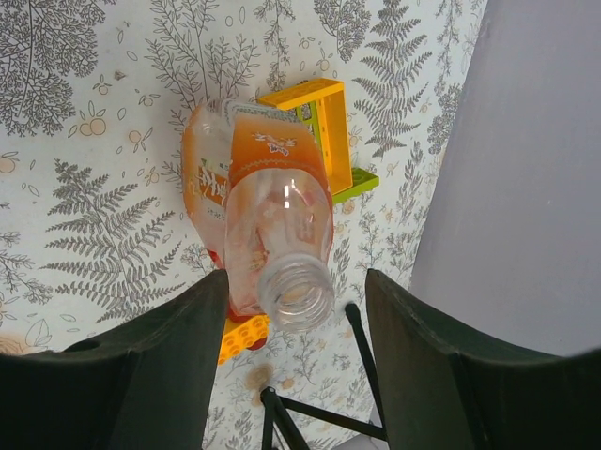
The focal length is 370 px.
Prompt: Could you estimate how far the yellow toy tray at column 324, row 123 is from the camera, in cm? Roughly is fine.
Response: 33 cm

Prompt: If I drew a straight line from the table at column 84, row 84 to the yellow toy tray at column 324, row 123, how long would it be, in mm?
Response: 187 mm

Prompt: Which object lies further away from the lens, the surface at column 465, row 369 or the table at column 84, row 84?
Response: the table at column 84, row 84

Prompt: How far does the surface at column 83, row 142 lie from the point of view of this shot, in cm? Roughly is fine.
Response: 25 cm

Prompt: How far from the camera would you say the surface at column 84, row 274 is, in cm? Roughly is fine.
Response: 29 cm

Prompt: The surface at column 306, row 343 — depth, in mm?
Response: 470 mm

